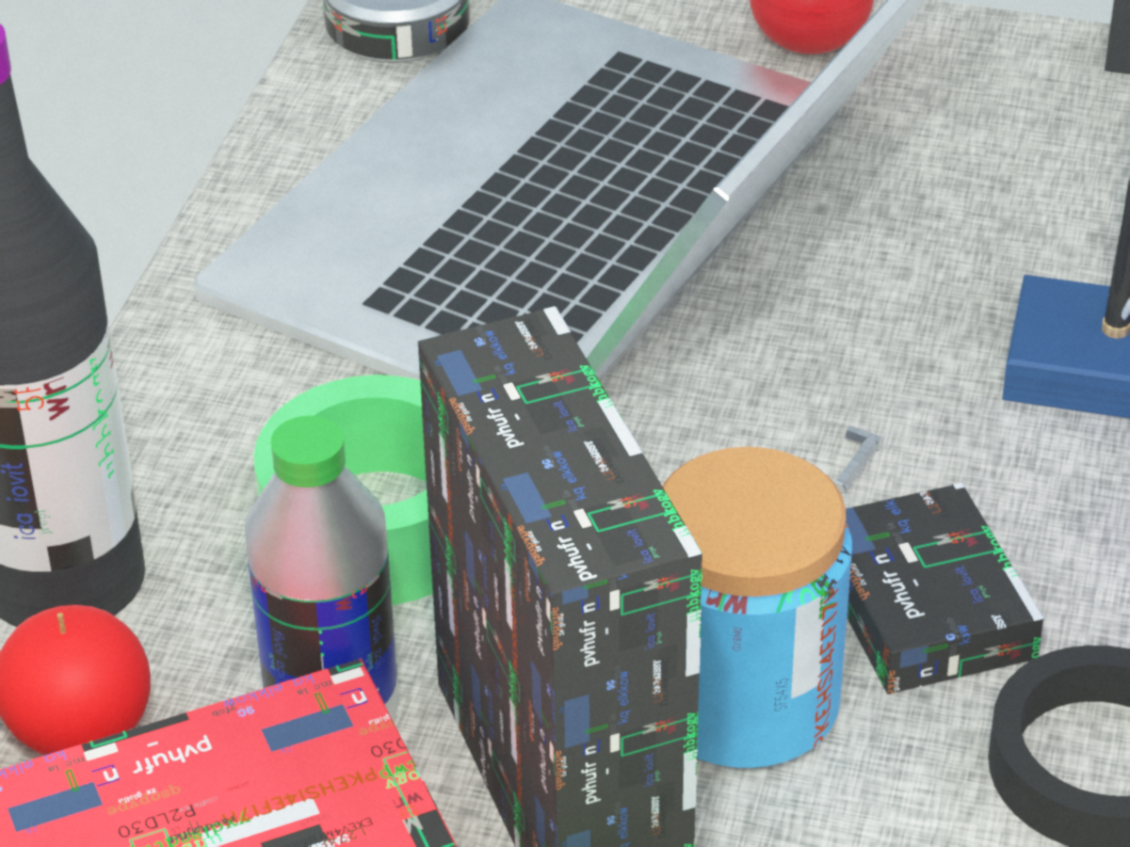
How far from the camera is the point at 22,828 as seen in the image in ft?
3.788

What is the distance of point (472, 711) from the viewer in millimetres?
1234

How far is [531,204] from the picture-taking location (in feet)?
5.038

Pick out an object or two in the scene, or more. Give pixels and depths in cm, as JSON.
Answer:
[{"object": "jar", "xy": [766, 601], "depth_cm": 118.3}, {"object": "hex key", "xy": [860, 456], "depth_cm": 139.2}]

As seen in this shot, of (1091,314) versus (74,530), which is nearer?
(74,530)

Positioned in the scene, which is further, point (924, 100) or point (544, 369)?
point (924, 100)

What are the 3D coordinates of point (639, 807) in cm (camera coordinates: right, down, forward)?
(3.0, 15.3, 114.5)

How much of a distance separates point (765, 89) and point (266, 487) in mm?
522

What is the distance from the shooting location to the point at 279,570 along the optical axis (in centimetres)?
119.3

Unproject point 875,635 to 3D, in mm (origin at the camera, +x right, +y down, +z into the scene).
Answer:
(138, 95, 1282)

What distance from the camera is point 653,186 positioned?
5.072ft

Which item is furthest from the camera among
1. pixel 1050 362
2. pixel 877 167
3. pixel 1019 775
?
pixel 877 167

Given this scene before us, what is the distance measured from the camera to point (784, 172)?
1570 mm

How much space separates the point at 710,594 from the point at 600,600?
13.4 centimetres

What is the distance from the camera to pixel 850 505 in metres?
1.376

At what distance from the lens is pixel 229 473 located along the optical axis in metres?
1.398

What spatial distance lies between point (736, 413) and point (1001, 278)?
17.8 centimetres

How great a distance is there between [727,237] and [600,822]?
0.469 m
